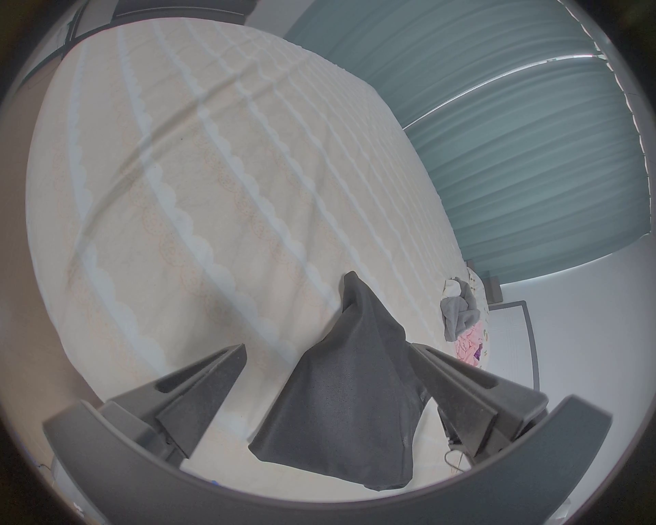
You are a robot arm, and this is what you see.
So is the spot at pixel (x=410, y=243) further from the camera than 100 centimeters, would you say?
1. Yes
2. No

2

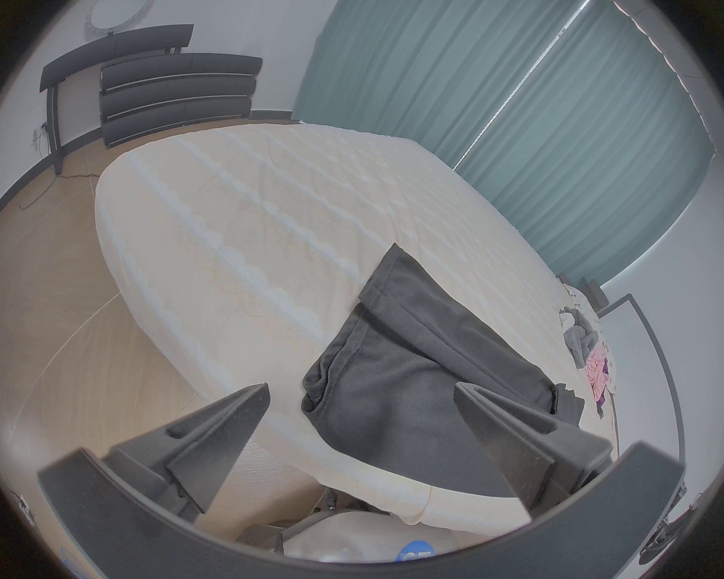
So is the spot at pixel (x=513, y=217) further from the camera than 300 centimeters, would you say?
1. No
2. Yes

1

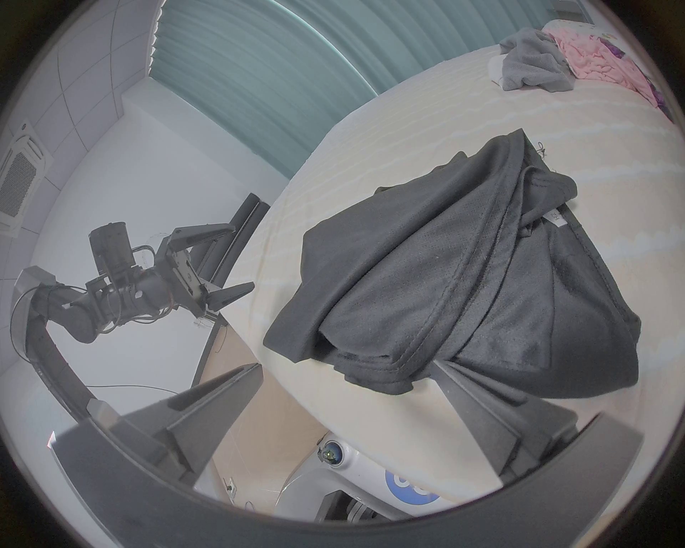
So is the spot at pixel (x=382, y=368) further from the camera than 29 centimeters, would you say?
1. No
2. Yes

1

